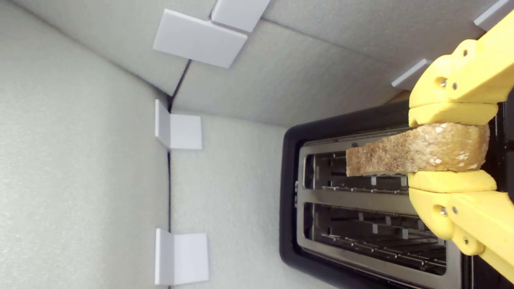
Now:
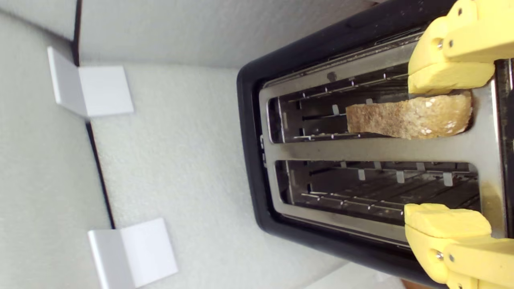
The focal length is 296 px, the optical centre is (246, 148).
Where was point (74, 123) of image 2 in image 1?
[161, 151]
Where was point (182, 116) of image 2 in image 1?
[235, 159]
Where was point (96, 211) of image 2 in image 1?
[163, 216]
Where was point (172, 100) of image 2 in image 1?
[230, 146]
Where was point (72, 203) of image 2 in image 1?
[151, 206]
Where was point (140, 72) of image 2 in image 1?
[211, 122]
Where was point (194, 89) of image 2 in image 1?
[248, 140]
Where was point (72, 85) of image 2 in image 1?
[165, 124]
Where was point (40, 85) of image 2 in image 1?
[147, 120]
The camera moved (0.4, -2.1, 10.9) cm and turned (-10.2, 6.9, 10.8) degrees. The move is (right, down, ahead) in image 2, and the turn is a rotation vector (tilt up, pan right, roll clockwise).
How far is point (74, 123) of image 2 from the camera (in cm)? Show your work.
Same point in image 1: (161, 151)
Lens distortion: small
With the camera's turn undone = (161, 151) rotated by (10.2, -6.9, -10.8) degrees = (117, 117)
Shift in x = 117 − 74 = 43 px
Pixels from centre = 117 − 246 = -129 px
Depth = (focal length × move right − pixels from centre × move ahead) ÷ shift = (296 × 0.4 − (-129) × 10.9) ÷ 43 = (118.4 − (-1406.1)) ÷ 43 = 1524.5 ÷ 43 = 35.5 cm
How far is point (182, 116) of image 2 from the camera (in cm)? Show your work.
Same point in image 1: (235, 159)
Lens distortion: small
With the camera's turn undone = (235, 159) rotated by (10.2, -6.9, -10.8) degrees = (196, 111)
Shift in x = 196 − 182 = 14 px
Pixels from centre = 196 − 246 = -50 px
Depth = (focal length × move right − pixels from centre × move ahead) ÷ shift = (296 × 0.4 − (-50) × 10.9) ÷ 14 = (118.4 − (-545)) ÷ 14 = 663.4 ÷ 14 = 47.4 cm
